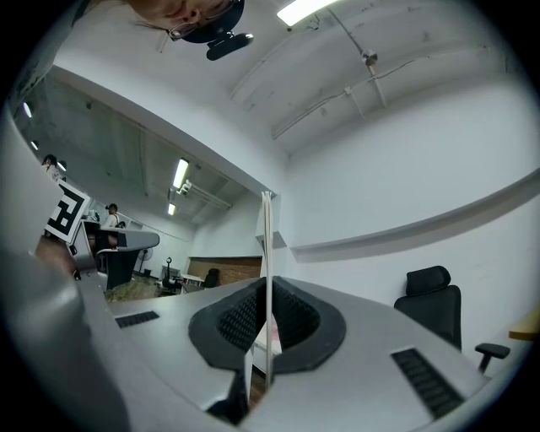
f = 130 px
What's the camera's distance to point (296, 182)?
5.7ft

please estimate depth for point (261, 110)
5.6ft

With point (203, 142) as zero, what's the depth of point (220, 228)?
7.6ft

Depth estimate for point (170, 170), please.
9.6ft

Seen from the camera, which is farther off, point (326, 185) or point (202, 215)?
point (202, 215)

